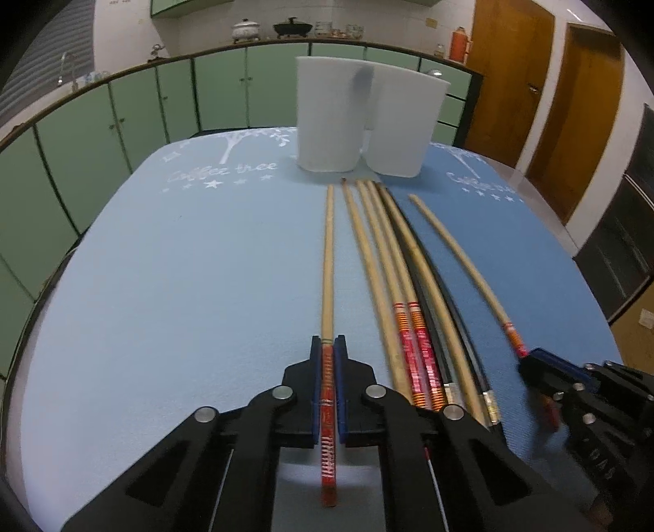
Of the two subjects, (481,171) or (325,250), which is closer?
(325,250)

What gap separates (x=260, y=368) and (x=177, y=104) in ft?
6.722

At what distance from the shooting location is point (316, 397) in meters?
0.079

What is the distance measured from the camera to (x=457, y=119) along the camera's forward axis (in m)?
1.357

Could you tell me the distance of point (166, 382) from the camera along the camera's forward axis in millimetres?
105

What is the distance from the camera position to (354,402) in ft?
0.247

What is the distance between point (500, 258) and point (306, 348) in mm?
186

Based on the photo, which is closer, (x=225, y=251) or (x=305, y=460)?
(x=305, y=460)

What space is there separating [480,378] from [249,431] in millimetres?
122

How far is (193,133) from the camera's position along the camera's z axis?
1598 millimetres

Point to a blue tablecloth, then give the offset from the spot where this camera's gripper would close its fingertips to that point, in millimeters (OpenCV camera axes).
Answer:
(184,266), offset (-100, -43, 25)

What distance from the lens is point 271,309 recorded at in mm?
140

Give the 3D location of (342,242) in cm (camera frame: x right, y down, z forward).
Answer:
(1.1, -2.6, 18.0)

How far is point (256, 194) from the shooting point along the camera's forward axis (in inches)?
8.38

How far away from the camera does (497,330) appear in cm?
14.0

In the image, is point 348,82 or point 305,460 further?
point 348,82

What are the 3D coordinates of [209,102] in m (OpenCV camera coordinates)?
(-0.940, -1.402, 1.476)

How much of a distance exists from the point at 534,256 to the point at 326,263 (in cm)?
22.3
